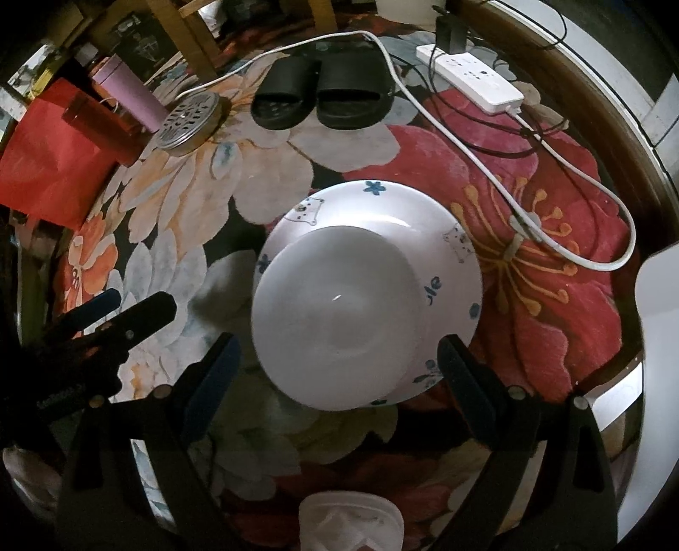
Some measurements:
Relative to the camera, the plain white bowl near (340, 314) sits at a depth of 16.4 cm.
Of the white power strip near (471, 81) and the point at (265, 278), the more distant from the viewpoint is the white power strip near (471, 81).
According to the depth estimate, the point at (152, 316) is 11.2 cm from the camera.
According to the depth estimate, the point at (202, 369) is 8.1 cm from the camera.
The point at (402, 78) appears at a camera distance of 31.5 cm.
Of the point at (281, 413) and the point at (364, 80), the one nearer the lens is the point at (281, 413).
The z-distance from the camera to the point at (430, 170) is 27.0 cm.
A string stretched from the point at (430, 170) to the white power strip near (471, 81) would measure 18.3 cm.
